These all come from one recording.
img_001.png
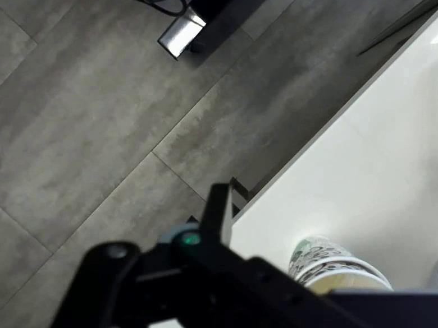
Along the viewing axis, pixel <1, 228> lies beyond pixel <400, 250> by 0.99 m.
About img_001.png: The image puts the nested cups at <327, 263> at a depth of 0.31 m.
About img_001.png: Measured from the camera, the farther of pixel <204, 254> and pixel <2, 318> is pixel <2, 318>.
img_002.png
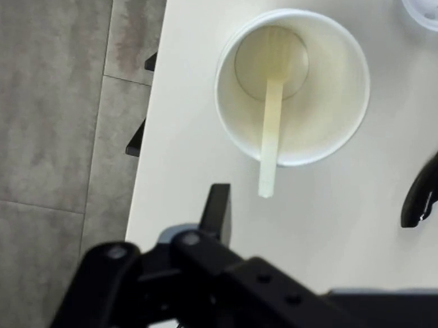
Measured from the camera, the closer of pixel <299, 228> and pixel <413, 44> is pixel <413, 44>.
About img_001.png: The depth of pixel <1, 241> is 1.41 m.
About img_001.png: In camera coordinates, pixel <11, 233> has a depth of 1.40 m.
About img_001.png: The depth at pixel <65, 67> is 1.31 m.
